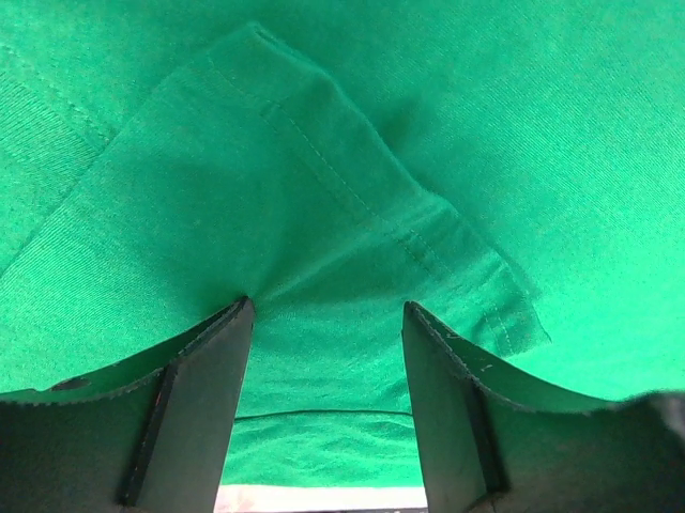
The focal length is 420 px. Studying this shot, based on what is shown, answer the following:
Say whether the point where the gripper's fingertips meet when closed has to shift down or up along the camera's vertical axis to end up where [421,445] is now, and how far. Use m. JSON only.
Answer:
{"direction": "down", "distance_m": 0.034}

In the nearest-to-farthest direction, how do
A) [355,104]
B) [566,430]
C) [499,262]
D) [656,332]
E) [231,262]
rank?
1. [566,430]
2. [355,104]
3. [231,262]
4. [499,262]
5. [656,332]

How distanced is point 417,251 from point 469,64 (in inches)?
2.40

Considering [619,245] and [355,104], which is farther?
[619,245]

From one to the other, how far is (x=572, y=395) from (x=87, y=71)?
117mm

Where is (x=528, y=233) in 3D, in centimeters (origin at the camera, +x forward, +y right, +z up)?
(15.3, 6.9, 0.9)

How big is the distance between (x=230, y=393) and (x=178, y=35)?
0.317ft

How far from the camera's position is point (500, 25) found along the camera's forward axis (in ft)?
0.338

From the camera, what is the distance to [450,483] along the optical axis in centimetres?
8.4

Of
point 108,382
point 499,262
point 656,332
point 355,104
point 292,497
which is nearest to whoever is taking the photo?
point 108,382

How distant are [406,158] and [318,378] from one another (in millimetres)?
107

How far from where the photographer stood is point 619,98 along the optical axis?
123 millimetres

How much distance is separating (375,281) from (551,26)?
3.58 inches

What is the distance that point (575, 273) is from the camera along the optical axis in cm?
17.4

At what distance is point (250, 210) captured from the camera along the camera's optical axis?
124mm

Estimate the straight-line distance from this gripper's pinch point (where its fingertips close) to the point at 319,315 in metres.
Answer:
0.008

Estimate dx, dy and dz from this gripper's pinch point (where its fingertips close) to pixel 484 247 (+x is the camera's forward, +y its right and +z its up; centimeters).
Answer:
(0.2, 5.8, 2.2)

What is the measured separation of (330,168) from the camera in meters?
0.119

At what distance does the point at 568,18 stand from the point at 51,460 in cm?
13.9

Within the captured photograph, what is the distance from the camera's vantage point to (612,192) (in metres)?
0.148

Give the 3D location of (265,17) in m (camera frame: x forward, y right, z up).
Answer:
(0.092, -0.017, 0.054)

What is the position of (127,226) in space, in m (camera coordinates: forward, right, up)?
(0.119, -0.061, 0.009)

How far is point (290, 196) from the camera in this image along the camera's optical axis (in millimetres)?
123

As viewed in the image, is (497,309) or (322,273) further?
(497,309)

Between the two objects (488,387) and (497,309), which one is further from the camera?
(497,309)

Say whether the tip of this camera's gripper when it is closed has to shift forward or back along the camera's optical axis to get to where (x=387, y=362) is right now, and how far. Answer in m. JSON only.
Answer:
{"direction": "forward", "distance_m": 0.037}

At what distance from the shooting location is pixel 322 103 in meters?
0.107
